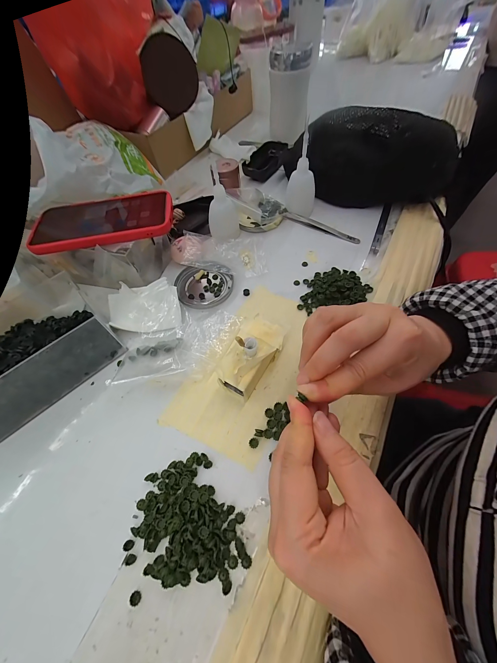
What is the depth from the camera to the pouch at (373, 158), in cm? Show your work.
Opposite edges: (306, 155), (459, 154)
Real span across the line of sight ≈ 23.6 cm
Span in pixels = √((459 − 306)² + (155 − 154)²) = 153 px
Focal length ≈ 250 px
Distance from the camera = focal length × real span ÷ span in pixels = 250 × 23.6 ÷ 153 = 38.6 cm
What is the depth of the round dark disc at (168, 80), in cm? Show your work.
Opposite edges: (161, 30), (178, 116)
Real span across the line of sight ≈ 15.2 cm
Span in pixels = √((178 − 161)² + (116 − 30)²) = 88 px
Distance from the camera = focal length × real span ÷ span in pixels = 250 × 15.2 ÷ 88 = 43.2 cm
